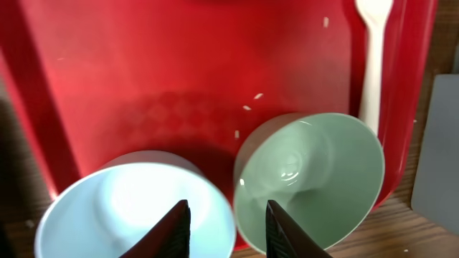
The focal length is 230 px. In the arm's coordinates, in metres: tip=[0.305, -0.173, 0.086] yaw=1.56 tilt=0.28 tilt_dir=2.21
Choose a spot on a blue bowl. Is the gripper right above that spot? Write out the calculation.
Blue bowl: pixel (122, 204)
Going straight down, the gripper lands at: (202, 139)
Offset right in the image ~ -0.064 m
Offset up in the image ~ -0.051 m
Image right, in the arm's axes = (cos(yaw), sin(yaw)) = (cos(1.56), sin(1.56)) = (0.011, 1.000)
Image up, in the arm's axes = (-sin(yaw), cos(yaw)) = (-1.000, 0.011)
Move = offset right * image right + offset up * image up = -0.064 * (0.011, 1.000) + (-0.051) * (-1.000, 0.011) = (0.050, -0.065) m
New position = tip + move = (0.305, -0.173) + (0.050, -0.065) = (0.355, -0.238) m
Distance to move = sqrt(0.050**2 + (-0.065)**2) = 0.082 m
Lined up (within 0.02 m)? 0.082 >= 0.02, so no
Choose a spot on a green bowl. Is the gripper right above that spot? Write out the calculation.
Green bowl: pixel (315, 172)
Going straight down, the gripper lands at: (202, 139)
Offset right in the image ~ 0.102 m
Offset up in the image ~ -0.038 m
Image right, in the arm's axes = (cos(yaw), sin(yaw)) = (cos(1.56), sin(1.56)) = (0.011, 1.000)
Image up, in the arm's axes = (-sin(yaw), cos(yaw)) = (-1.000, 0.011)
Move = offset right * image right + offset up * image up = 0.102 * (0.011, 1.000) + (-0.038) * (-1.000, 0.011) = (0.039, 0.102) m
New position = tip + move = (0.305, -0.173) + (0.039, 0.102) = (0.344, -0.071) m
Distance to move = sqrt(0.039**2 + 0.102**2) = 0.109 m
Lined up (within 0.02 m)? 0.109 >= 0.02, so no
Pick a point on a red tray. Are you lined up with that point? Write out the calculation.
Red tray: pixel (143, 85)
Going straight down, the gripper lands at: (202, 139)
Offset right in the image ~ -0.040 m
Offset up in the image ~ 0.043 m
Image right, in the arm's axes = (cos(yaw), sin(yaw)) = (cos(1.56), sin(1.56)) = (0.011, 1.000)
Image up, in the arm's axes = (-sin(yaw), cos(yaw)) = (-1.000, 0.011)
Move = offset right * image right + offset up * image up = -0.040 * (0.011, 1.000) + 0.043 * (-1.000, 0.011) = (-0.043, -0.040) m
New position = tip + move = (0.305, -0.173) + (-0.043, -0.040) = (0.262, -0.213) m
Distance to move = sqrt((-0.043)**2 + (-0.040)**2) = 0.059 m
Lined up (within 0.02 m)? 0.059 >= 0.02, so no
